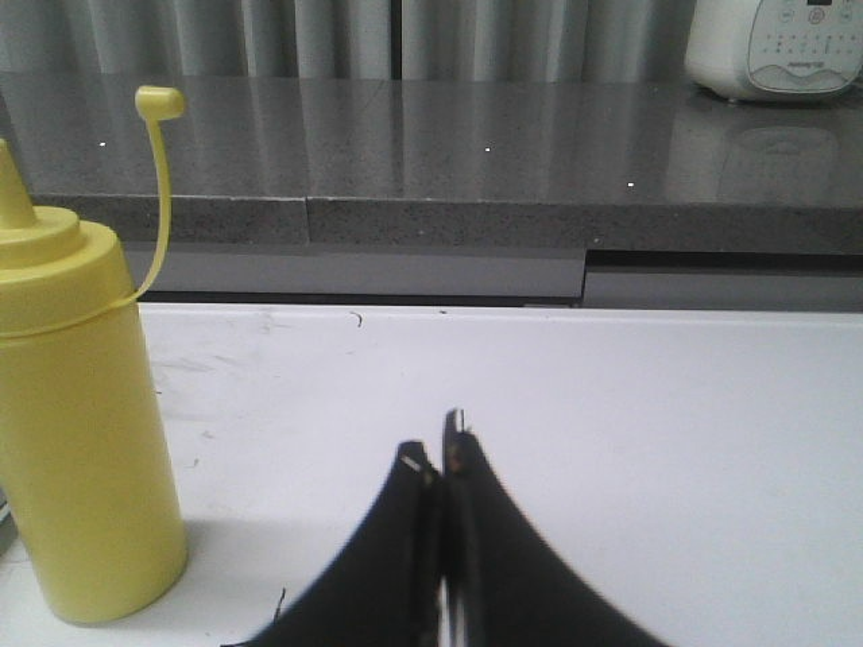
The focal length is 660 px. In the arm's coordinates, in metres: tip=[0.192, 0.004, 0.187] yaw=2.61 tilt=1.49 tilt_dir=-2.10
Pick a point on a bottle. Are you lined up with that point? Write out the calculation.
Bottle: at (81, 432)
Spot straight below the gripper: below the picture
Gap right in the picture ≈ -0.133 m
Gap up in the picture ≈ 0.111 m
Picture right, in the arm's axes = (cos(yaw), sin(yaw)) = (cos(2.61), sin(2.61)) = (-0.862, 0.507)
Picture up, in the arm's axes = (-sin(yaw), cos(yaw)) = (-0.507, -0.862)
Move = gap right × picture right + gap up × picture up = -0.133 × (-0.862, 0.507) + 0.111 × (-0.507, -0.862) = (0.058, -0.163) m
New position = tip + move = (0.192, 0.004) + (0.058, -0.163) = (0.250, -0.159) m
Distance to move = √(0.058² + (-0.163)²) = 0.173 m
Lined up (within 0.02 m)? 0.173 ≥ 0.02, so no
